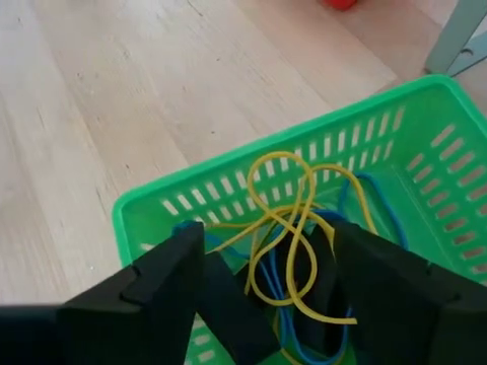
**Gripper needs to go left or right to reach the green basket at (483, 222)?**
Right.

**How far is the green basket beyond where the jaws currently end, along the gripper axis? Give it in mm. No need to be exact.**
About 28 mm.

